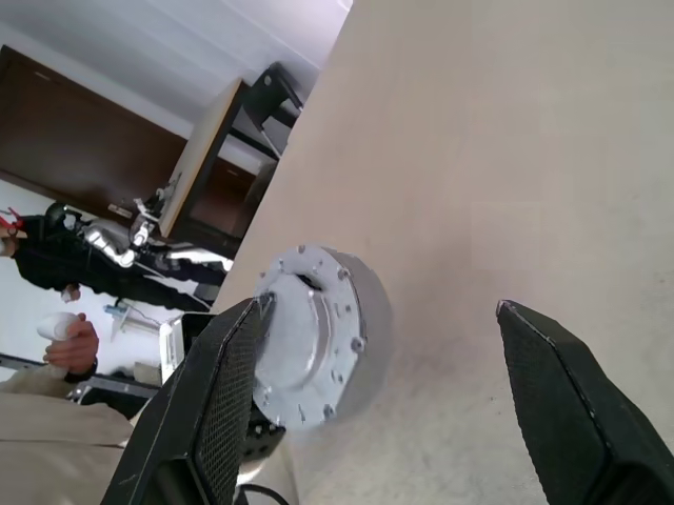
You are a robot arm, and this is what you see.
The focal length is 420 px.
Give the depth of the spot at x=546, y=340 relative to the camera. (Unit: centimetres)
~8.3 centimetres
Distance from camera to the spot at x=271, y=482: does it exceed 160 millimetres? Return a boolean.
true
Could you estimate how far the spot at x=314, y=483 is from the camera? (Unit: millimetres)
~271 millimetres
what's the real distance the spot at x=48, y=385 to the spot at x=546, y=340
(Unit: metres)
~0.999 metres
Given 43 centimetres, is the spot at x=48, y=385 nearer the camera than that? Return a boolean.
false
